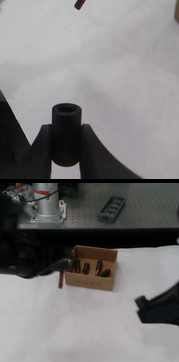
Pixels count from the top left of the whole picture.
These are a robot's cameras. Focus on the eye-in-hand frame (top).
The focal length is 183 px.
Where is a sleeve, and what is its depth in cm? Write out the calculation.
Position in the image: (67, 134)
Edges: (66, 103), (66, 166)
Apparent span = 166 - 103 = 63 px
Actual span ~ 3.8 cm
Distance from the camera = focal length * actual span / apparent span = 183 * 3.8 / 63 = 11.0 cm
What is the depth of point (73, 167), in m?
0.342
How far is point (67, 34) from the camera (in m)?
0.488
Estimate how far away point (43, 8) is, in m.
0.566
